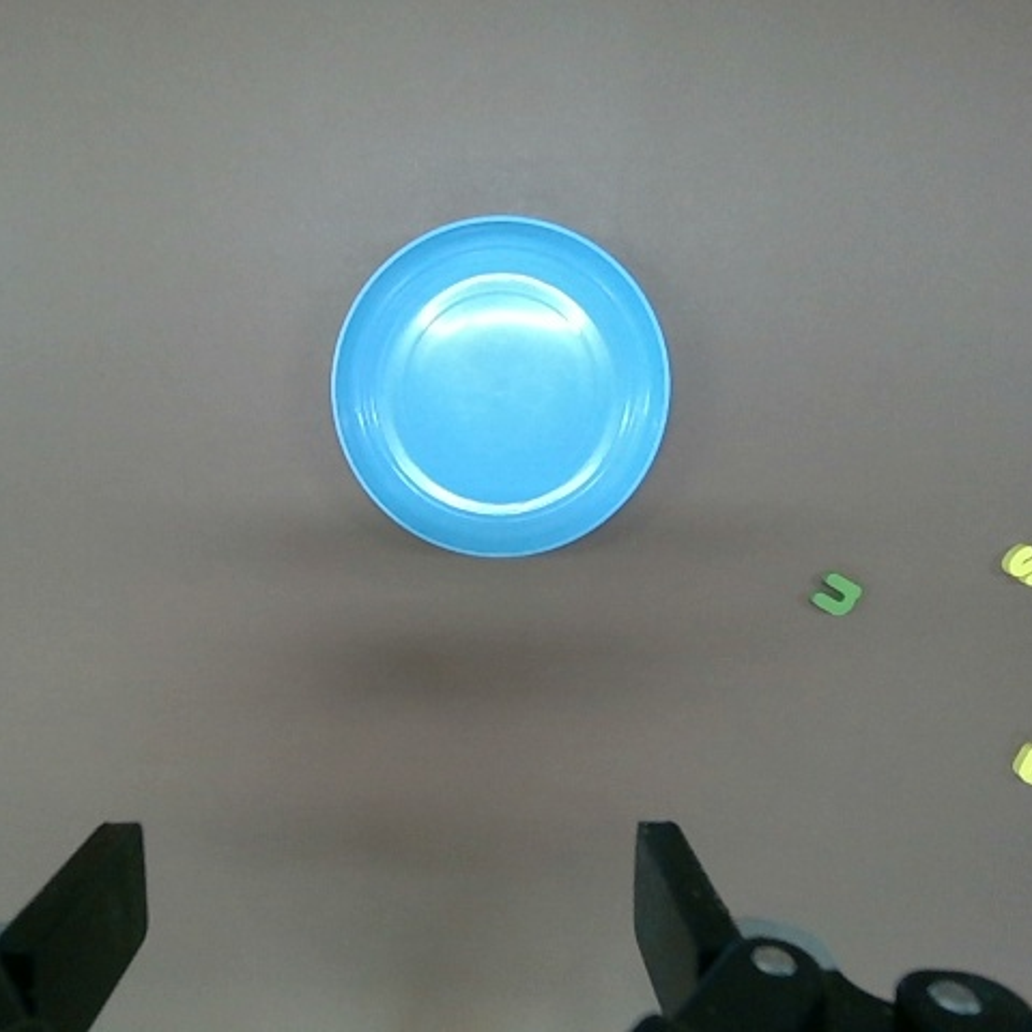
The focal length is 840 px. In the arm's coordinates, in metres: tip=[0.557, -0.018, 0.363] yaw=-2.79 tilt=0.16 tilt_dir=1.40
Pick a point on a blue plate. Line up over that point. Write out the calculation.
Blue plate: pixel (499, 388)
Spot straight below the gripper: (475, 494)
Error right in the image ≈ 0.015 m
Error up in the image ≈ 0.064 m
Image right, in the arm's axes = (cos(yaw), sin(yaw)) = (cos(-2.79), sin(-2.79)) = (-0.939, -0.344)
Image up, in the arm's axes = (-sin(yaw), cos(yaw)) = (0.344, -0.939)
Move = error right × image right + error up × image up = 0.015 × (-0.939, -0.344) + 0.064 × (0.344, -0.939) = (0.008, -0.065) m
Target = tip + move = (0.557, -0.018) + (0.008, -0.065) = (0.565, -0.083) m
Length of the move = √(0.008² + (-0.065)²) = 0.065 m
Lined up already (within 0.02 m)? 0.065 ≥ 0.02, so no
